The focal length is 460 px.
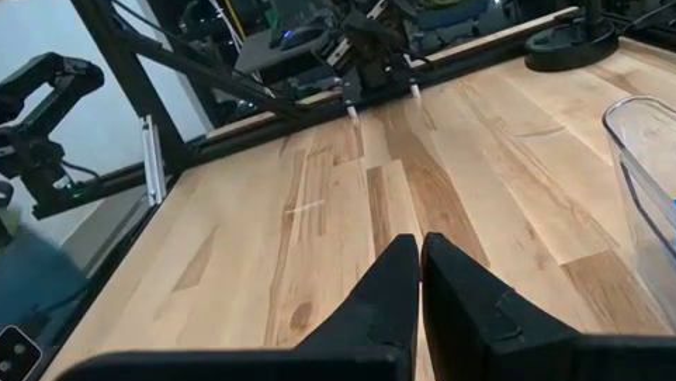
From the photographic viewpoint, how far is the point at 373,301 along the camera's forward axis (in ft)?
0.230

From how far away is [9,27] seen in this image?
2.871 metres

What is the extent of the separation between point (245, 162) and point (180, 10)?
127.26 inches

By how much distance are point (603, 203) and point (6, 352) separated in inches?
20.48

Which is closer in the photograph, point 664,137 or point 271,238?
point 664,137

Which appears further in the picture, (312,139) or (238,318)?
(312,139)

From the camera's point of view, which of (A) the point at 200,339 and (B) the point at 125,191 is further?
(B) the point at 125,191

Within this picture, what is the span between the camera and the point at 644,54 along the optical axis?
55.0 centimetres

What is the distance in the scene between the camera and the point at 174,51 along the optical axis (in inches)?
28.43

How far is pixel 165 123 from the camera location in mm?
762

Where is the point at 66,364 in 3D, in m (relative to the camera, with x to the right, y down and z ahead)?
(-0.242, 0.156, 0.431)

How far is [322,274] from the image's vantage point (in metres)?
0.406

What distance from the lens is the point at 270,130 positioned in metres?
0.775

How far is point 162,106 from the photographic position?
755mm

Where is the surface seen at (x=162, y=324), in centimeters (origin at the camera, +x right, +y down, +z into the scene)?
(-15.9, 12.2, 43.1)

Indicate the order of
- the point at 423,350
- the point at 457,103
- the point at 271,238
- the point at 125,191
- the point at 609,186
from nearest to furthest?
the point at 423,350 < the point at 609,186 < the point at 271,238 < the point at 457,103 < the point at 125,191

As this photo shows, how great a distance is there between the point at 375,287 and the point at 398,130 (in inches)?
22.22

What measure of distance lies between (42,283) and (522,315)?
0.584m

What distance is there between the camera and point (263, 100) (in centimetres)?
75.2

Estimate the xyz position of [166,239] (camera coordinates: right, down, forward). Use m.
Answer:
(-0.213, 0.061, 0.587)

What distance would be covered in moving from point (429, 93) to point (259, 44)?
2.648 ft

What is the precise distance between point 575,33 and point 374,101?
1.037ft

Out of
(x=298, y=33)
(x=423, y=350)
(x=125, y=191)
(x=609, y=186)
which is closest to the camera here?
(x=423, y=350)
